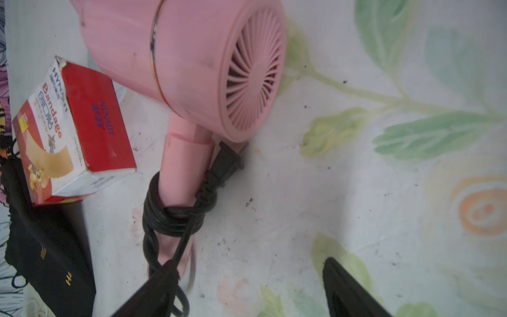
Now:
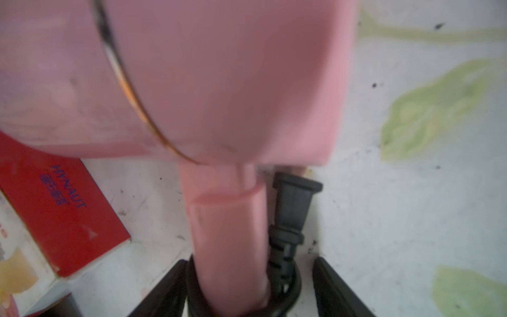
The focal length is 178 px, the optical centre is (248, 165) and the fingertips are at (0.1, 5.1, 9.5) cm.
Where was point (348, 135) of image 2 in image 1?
[285, 133]
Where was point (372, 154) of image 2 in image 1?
[295, 149]
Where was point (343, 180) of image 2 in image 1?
[276, 161]
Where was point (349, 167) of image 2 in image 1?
[281, 154]
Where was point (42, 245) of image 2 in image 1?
[83, 147]
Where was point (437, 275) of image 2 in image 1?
[316, 239]
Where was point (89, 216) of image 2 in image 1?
[114, 142]
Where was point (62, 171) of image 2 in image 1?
[105, 107]
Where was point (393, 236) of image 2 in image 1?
[296, 207]
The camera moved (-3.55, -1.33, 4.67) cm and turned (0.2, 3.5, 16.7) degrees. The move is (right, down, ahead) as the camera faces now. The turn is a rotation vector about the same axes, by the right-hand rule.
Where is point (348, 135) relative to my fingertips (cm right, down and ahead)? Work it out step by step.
Match in image 1: (285, 133)
Lens distortion: small
Corrected for the turn = (285, 133) rotated by (-0.2, -3.5, -16.7) degrees = (263, 126)
Disparity in x = 263 − 348 = -85 px
Pixels from centre = 263 − 248 = 15 px
Depth = (focal length × move right − pixels from centre × move ahead) ÷ disparity = (178 × (-3.55) − 15 × 4.67) ÷ (-85) = (-631.9 − 70.05) ÷ (-85) = -701.95 ÷ (-85) = 8.3 cm
Right of the camera = (x − centre x) × depth ÷ focal length = (348 − 248) × 8.3 ÷ 178 = 4.7 cm
Down from the camera = (y − centre y) × depth ÷ focal length = (135 − 165) × 8.3 ÷ 178 = -1.4 cm
From the fingertips = (right, down, depth) − fingertips = (4.7, -1.4, 8.3) − (0.1, 5.1, 9.5) = (4.6, -6.5, -1.2) cm
Between the fingers? no
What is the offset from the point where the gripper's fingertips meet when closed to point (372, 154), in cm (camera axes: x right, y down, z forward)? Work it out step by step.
Match in image 1: (295, 149)
Lens distortion: small
Corrected for the turn = (295, 149) rotated by (-0.2, -3.5, -16.7) degrees = (277, 139)
Disparity in x = 277 − 372 = -95 px
Pixels from centre = 277 − 248 = 29 px
Depth = (focal length × move right − pixels from centre × move ahead) ÷ disparity = (178 × (-3.55) − 29 × 4.67) ÷ (-95) = (-631.9 − 135.43) ÷ (-95) = -767.33 ÷ (-95) = 8.1 cm
Right of the camera = (x − centre x) × depth ÷ focal length = (372 − 248) × 8.1 ÷ 178 = 5.6 cm
Down from the camera = (y − centre y) × depth ÷ focal length = (154 − 165) × 8.1 ÷ 178 = -0.5 cm
From the fingertips = (right, down, depth) − fingertips = (5.6, -0.5, 8.1) − (0.1, 5.1, 9.5) = (5.5, -5.6, -1.4) cm
Between the fingers? no
